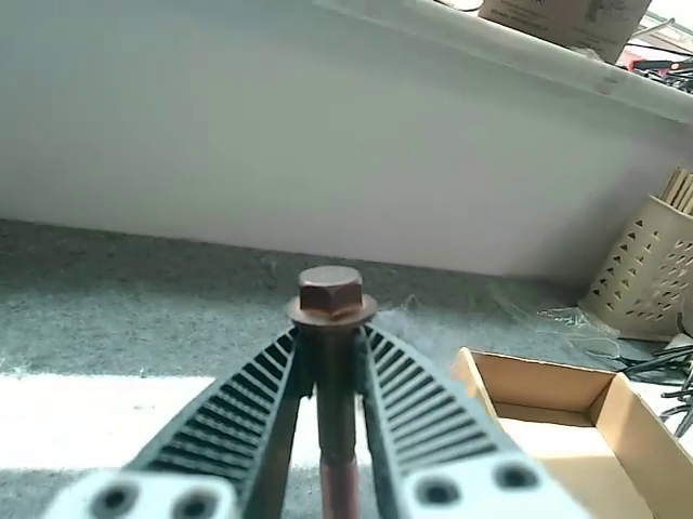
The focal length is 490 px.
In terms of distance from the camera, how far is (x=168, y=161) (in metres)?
0.449

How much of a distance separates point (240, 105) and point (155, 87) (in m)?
0.072

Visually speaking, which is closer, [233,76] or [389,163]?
[233,76]

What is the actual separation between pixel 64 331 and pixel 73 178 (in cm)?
16.0

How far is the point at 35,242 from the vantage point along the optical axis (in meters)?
0.419

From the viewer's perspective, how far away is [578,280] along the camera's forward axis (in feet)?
2.226

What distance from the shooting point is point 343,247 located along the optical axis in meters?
0.548

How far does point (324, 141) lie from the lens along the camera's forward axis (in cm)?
47.7

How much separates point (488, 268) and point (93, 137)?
18.15 inches

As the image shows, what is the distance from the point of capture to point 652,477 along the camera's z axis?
359mm

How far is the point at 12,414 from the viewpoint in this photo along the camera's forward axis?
0.276 metres

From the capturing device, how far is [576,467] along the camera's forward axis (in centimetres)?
36.9

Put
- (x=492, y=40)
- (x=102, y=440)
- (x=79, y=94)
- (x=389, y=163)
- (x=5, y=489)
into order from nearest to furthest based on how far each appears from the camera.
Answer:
(x=5, y=489)
(x=102, y=440)
(x=79, y=94)
(x=492, y=40)
(x=389, y=163)

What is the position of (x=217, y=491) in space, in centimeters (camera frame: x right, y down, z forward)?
(-1.9, 3.4, 7.2)

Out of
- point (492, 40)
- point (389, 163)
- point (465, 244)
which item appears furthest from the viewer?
point (465, 244)

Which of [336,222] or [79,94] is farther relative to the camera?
[336,222]

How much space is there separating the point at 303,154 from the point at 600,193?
0.378 m

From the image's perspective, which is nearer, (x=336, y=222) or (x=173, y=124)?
(x=173, y=124)

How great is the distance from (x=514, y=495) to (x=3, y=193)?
0.488 meters

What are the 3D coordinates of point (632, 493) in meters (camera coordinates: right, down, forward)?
(0.213, 0.175, 0.363)

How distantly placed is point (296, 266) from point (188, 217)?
117 millimetres

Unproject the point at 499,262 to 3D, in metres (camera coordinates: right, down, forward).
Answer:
(0.195, 0.004, 0.622)

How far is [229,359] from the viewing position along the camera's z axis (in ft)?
1.195
